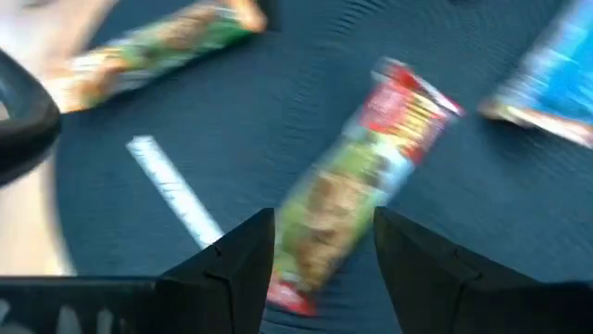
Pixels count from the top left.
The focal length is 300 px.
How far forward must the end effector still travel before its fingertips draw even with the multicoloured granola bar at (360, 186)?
2.7 centimetres
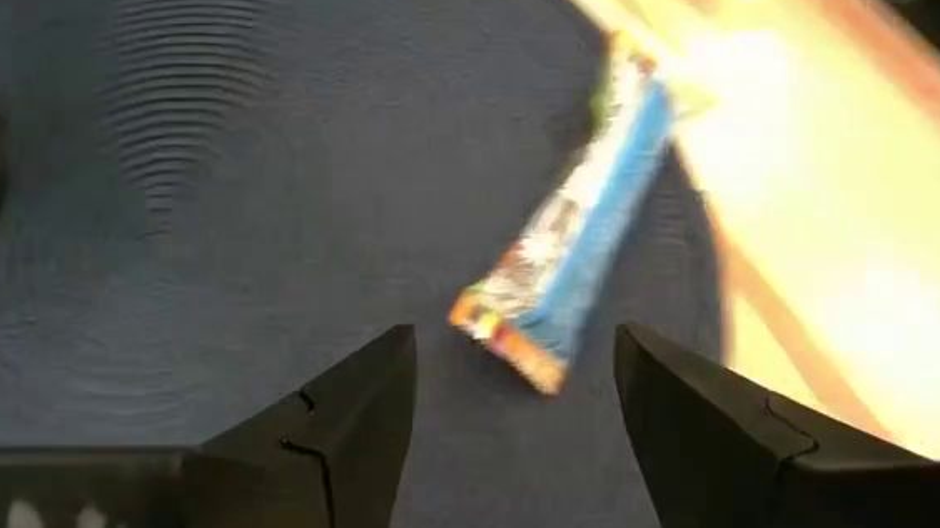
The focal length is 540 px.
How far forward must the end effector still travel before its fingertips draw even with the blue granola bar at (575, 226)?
6.9 centimetres
